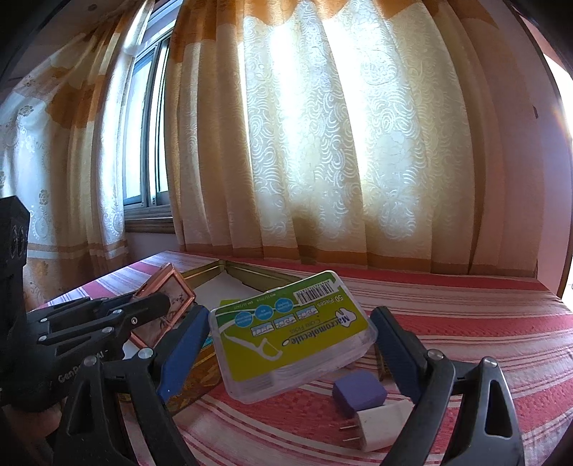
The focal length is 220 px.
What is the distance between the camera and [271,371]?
8.4 cm

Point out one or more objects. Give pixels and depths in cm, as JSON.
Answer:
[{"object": "purple block", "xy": [358, 393], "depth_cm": 15.4}, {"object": "green label", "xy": [292, 333], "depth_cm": 9.7}, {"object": "red-striped cloth", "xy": [466, 323], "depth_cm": 23.9}, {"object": "white plug adapter", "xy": [380, 425], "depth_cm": 11.6}]

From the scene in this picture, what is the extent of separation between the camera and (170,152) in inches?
22.68

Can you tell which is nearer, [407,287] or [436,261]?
[407,287]

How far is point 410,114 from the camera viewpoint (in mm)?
328

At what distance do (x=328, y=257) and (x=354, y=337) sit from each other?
418mm

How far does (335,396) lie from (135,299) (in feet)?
0.62

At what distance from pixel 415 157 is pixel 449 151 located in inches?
3.55

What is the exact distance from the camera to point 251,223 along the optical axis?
1.778 ft

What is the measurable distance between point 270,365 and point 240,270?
1.086 ft

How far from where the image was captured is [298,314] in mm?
105

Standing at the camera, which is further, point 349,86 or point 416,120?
point 349,86

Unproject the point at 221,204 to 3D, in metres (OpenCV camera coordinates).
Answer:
(-0.179, -0.114, 0.556)

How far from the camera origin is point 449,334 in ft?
0.75

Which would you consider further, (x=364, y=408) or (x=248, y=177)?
(x=248, y=177)

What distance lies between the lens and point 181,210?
2.042ft

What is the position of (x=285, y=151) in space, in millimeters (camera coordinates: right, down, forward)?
(-9, -229, 494)

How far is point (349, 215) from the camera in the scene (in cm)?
44.8
